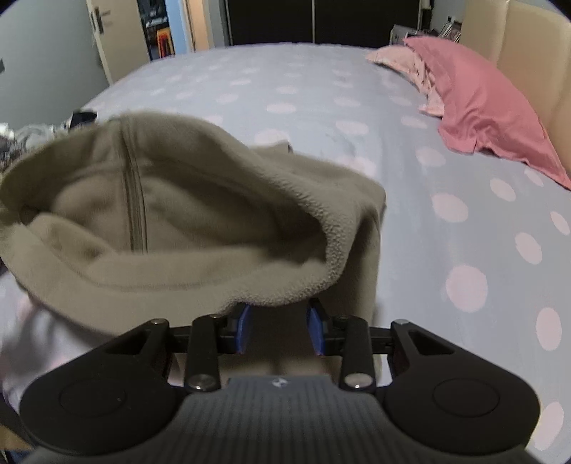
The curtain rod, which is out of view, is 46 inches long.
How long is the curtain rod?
46 inches
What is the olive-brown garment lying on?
The spotted sheet
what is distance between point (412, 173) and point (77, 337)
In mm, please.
approximately 575 mm
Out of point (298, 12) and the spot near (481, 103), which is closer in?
the spot near (481, 103)
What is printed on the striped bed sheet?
The sheet isn't striped; it has a pattern of round spots.
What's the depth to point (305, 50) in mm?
approximately 1067 mm
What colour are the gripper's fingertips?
Blue
